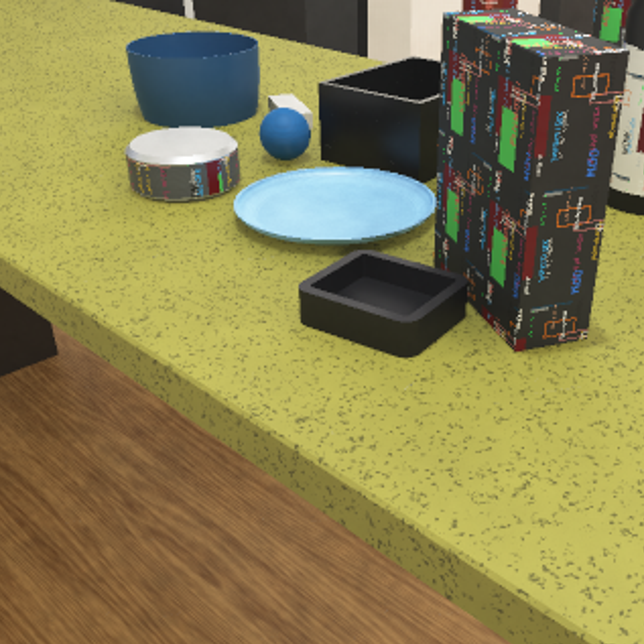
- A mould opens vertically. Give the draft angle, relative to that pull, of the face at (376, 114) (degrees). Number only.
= 0
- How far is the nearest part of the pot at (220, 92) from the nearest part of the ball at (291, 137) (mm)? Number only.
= 94
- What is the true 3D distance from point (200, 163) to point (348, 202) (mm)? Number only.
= 112
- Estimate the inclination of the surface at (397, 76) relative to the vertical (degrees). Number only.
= 1
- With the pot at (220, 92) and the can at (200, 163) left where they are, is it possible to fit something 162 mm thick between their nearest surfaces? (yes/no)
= no
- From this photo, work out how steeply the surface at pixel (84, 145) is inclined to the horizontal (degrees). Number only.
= 0
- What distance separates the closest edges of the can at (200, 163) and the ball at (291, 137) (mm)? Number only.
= 34
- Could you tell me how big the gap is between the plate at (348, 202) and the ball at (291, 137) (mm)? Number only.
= 42
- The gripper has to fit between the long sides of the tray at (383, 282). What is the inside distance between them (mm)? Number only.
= 54
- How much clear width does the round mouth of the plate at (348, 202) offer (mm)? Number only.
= 141
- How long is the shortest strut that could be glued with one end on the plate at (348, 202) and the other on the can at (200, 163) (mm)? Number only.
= 20
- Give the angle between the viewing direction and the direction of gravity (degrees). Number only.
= 62
